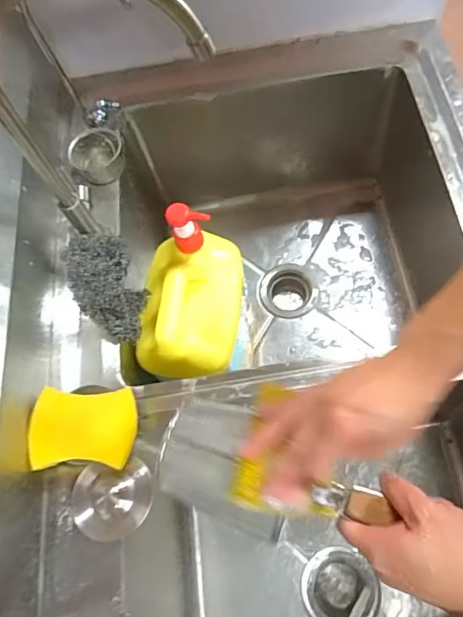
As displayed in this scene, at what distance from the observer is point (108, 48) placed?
72.9cm

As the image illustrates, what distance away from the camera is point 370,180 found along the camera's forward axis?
3.045ft

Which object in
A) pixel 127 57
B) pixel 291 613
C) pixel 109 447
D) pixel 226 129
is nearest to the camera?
pixel 109 447

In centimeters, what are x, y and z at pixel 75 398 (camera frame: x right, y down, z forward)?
(-16.4, 9.5, 50.9)

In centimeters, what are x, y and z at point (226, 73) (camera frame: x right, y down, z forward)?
(-0.5, -36.7, 72.9)

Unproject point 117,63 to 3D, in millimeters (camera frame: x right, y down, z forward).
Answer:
(-177, -386, 751)

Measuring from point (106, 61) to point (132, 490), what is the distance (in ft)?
2.09

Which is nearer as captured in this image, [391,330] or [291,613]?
[291,613]

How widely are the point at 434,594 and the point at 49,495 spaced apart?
39.3 centimetres

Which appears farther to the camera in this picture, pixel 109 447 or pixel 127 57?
pixel 127 57

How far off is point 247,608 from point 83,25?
2.921ft

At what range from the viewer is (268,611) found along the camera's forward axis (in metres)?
0.68

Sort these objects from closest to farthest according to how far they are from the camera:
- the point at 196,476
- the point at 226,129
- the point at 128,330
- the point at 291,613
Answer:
the point at 196,476 → the point at 128,330 → the point at 291,613 → the point at 226,129

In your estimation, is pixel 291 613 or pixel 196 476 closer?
pixel 196 476

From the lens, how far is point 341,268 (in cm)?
87.1

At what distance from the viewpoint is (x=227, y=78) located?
733mm

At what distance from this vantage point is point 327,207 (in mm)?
933

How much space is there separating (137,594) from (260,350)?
40.8 centimetres

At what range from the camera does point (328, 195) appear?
3.104 ft

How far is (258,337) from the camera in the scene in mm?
831

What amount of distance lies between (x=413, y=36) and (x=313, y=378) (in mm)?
575

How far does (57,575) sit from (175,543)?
25.5 cm

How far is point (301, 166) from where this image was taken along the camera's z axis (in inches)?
35.81
